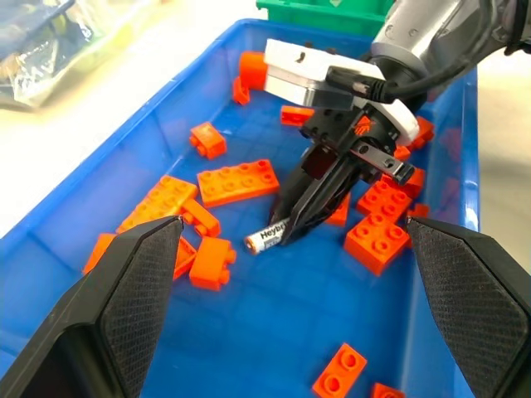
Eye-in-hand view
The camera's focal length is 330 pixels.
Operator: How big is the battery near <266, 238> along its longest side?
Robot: ~28mm
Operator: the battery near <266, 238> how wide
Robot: ~14mm
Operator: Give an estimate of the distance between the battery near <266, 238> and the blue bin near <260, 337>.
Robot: ~62mm
